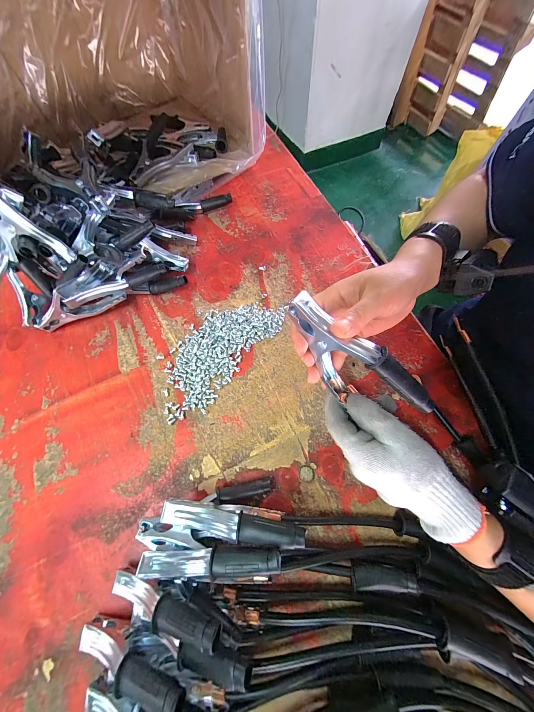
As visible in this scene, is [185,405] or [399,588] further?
[185,405]

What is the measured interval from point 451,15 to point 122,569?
7.745 feet

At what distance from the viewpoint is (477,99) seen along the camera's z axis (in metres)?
1.45

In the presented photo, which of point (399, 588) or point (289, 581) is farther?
point (289, 581)

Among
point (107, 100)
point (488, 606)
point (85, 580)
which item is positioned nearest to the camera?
point (488, 606)

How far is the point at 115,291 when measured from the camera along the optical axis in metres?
0.38

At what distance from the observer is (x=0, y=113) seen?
18.48 inches

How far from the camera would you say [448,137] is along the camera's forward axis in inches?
66.21

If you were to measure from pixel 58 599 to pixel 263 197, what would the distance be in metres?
0.66

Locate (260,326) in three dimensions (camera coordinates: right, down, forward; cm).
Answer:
(-1.0, -4.6, 37.6)

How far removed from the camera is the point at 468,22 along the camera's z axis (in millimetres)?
1182

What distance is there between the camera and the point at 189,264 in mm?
426

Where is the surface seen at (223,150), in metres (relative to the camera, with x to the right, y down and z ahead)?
(-0.091, -0.429, 0.515)

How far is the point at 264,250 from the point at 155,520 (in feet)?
1.39

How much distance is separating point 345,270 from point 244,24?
383mm

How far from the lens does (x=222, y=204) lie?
474 millimetres

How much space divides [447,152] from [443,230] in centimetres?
217.5

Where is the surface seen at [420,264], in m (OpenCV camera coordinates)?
(0.143, -0.085, 0.230)

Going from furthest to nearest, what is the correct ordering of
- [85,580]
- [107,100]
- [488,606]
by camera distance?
[107,100] → [85,580] → [488,606]

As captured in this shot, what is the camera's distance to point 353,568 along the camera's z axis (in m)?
0.26

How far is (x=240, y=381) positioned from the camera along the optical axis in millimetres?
353

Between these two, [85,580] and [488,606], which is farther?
[85,580]

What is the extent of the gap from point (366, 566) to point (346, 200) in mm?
1857
